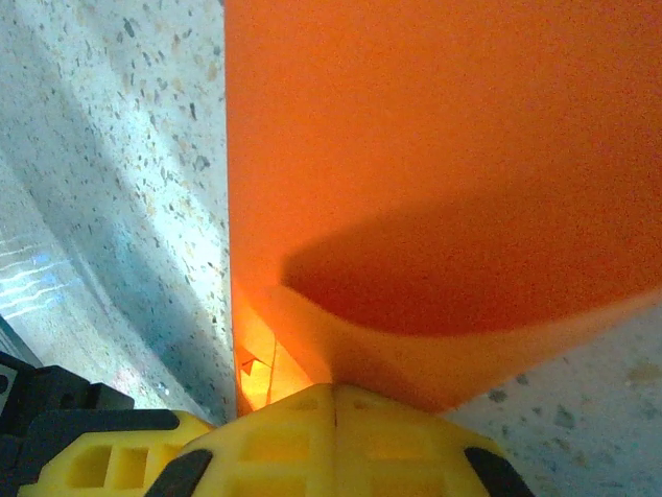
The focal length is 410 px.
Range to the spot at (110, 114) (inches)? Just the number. 4.8
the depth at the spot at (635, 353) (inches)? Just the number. 2.0
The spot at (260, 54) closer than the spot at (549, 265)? No.
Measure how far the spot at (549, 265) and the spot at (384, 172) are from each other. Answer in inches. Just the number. 1.1
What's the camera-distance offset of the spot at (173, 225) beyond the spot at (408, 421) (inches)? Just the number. 1.9
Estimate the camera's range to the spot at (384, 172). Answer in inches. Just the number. 2.6
